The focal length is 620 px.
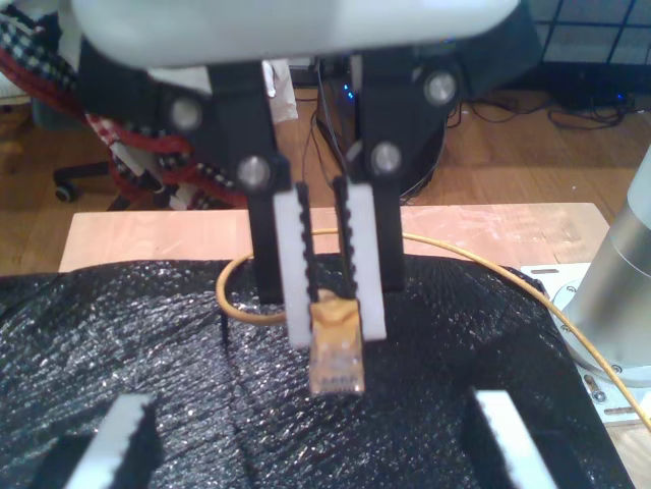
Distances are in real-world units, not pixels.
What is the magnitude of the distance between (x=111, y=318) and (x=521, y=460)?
42.3 cm

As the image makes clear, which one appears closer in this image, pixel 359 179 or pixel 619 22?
pixel 359 179

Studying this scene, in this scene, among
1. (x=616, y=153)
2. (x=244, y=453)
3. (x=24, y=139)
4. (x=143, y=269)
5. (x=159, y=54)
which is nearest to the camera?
(x=159, y=54)

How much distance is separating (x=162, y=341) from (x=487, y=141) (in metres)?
1.950

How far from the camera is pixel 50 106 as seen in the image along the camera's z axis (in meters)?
1.085

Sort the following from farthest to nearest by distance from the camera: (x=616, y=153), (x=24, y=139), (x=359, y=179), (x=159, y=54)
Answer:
(x=616, y=153) → (x=24, y=139) → (x=359, y=179) → (x=159, y=54)

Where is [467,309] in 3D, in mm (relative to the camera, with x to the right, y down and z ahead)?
(118, 50, 520)

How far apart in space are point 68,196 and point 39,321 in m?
1.417

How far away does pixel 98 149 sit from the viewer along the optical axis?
6.478ft

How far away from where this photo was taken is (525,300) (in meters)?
0.536

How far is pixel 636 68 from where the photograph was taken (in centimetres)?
252.0

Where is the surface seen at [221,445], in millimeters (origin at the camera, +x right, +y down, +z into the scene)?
(-70, 131, 417)

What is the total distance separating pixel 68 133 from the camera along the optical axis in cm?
202.1

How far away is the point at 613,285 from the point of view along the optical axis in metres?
0.536

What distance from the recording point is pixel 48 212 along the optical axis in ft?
5.768

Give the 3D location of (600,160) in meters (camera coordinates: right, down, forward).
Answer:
(0.964, -0.312, 2.201)

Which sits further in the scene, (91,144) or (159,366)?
(91,144)

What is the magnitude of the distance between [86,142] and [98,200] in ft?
0.967

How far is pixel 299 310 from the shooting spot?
164 millimetres

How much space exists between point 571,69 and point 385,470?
2.456 meters

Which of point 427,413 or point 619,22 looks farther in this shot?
point 619,22

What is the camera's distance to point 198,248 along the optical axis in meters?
0.652

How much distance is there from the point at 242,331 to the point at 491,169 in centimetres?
177.1
